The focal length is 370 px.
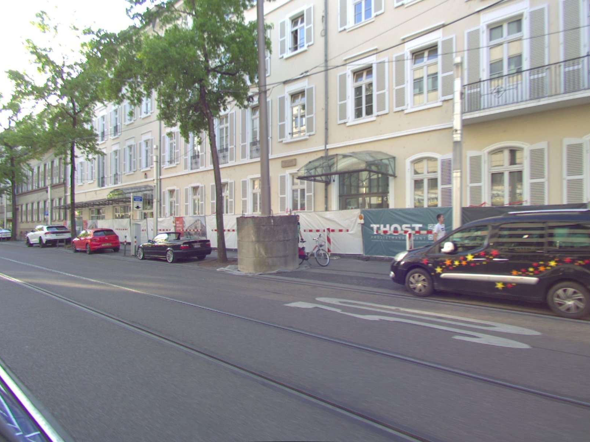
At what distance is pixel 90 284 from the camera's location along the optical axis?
31.7ft

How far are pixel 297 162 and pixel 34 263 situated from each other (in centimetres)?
1224

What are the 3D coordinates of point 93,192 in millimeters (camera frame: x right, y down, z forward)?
(-19317, -2653, 35141)

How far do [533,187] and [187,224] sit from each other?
58.9 ft

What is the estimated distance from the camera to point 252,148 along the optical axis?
20.2 m

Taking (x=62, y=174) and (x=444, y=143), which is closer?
(x=444, y=143)

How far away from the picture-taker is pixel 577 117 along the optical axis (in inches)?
418

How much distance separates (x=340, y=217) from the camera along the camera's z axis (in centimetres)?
1514

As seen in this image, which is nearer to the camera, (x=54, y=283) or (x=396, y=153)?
(x=54, y=283)

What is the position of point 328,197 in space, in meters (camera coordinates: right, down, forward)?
(1.51, -1.04, 16.47)

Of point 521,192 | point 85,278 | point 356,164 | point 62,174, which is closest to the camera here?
point 85,278

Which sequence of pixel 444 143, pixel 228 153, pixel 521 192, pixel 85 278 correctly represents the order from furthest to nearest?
pixel 228 153, pixel 444 143, pixel 521 192, pixel 85 278

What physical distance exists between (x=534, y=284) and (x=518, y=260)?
48cm

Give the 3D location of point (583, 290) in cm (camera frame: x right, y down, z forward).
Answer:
(478, 111, 610)

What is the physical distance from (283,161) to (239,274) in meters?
7.76

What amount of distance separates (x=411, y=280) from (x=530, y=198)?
19.2 feet

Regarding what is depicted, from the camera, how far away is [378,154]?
14828 millimetres

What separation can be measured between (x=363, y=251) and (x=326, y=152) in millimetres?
4815

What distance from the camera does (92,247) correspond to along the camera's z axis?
21.1 m

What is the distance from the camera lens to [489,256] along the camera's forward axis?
7.10 m

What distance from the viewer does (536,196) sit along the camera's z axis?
11.3 metres

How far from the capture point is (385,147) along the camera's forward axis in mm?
14667

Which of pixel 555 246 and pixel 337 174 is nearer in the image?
pixel 555 246
